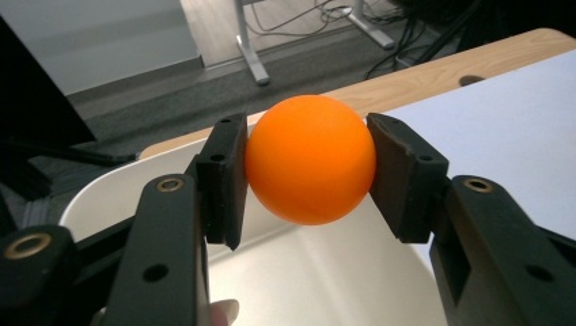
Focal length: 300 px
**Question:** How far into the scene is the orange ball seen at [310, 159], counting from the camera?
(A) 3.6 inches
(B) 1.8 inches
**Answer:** A

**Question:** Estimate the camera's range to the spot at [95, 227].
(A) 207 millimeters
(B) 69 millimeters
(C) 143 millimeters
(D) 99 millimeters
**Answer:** A

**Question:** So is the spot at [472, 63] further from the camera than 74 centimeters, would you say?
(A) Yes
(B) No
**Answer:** B

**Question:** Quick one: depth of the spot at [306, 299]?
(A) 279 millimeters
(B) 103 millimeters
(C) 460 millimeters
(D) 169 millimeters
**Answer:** A

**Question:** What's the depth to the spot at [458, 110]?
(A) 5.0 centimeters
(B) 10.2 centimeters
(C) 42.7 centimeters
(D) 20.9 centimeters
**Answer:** C

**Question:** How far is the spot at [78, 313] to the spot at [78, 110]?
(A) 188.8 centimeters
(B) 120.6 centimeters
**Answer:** A

